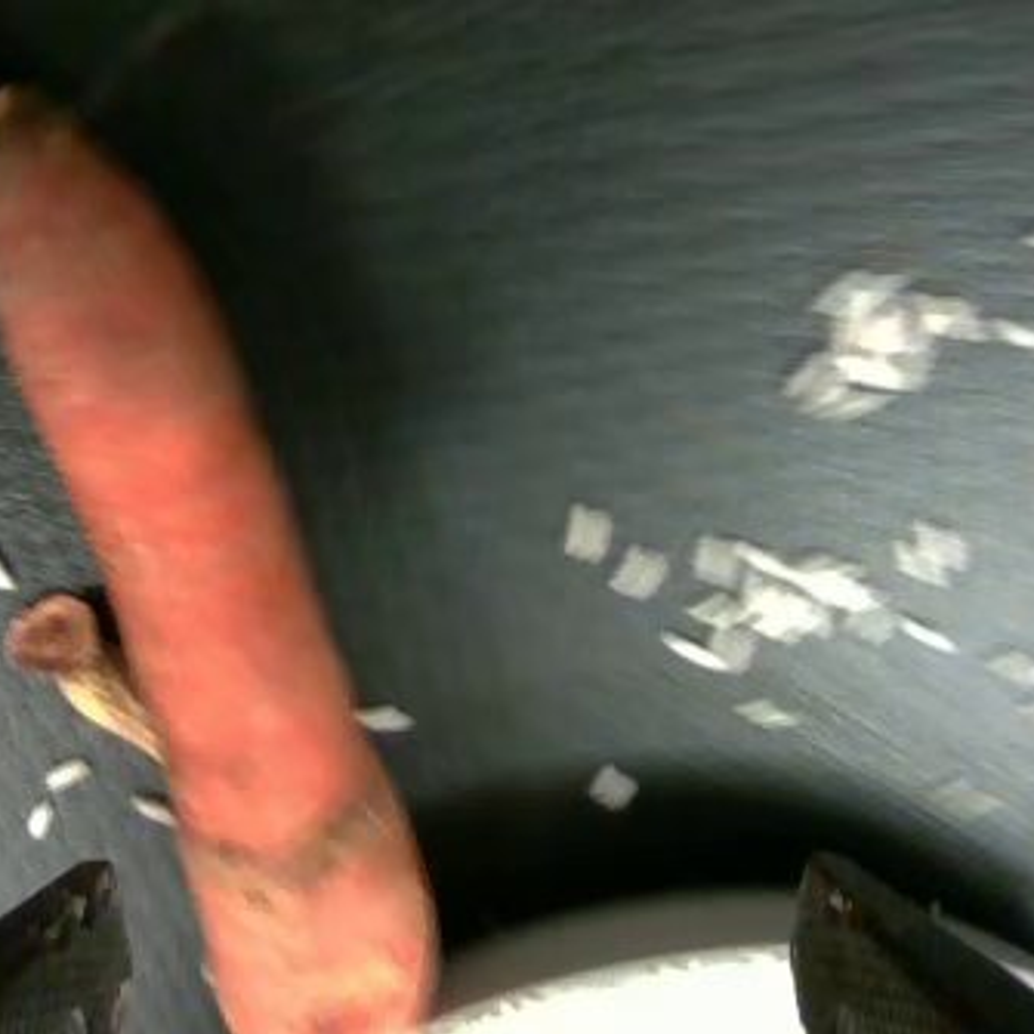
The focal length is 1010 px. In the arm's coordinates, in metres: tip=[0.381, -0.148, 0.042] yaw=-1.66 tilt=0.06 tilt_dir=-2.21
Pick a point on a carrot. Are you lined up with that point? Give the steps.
Carrot: pixel (297, 847)
Spot straight below the gripper: (445, 656)
Error right in the image ≈ -0.018 m
Error up in the image ≈ -0.012 m
Image right, in the arm's axes = (cos(yaw), sin(yaw)) = (cos(-1.66), sin(-1.66)) = (-0.089, -0.996)
Image up, in the arm's axes = (-sin(yaw), cos(yaw)) = (0.996, -0.089)
Move = error right · image right + error up · image up = -0.018 · (-0.089, -0.996) + (-0.012) · (0.996, -0.089) = (-0.010, 0.019) m
Goal = tip + move = (0.381, -0.148) + (-0.010, 0.019) = (0.371, -0.129) m
Length of the move = √((-0.010)² + 0.019²) = 0.021 m
Lined up (within 0.02 m)? 0.021 ≥ 0.02, so no
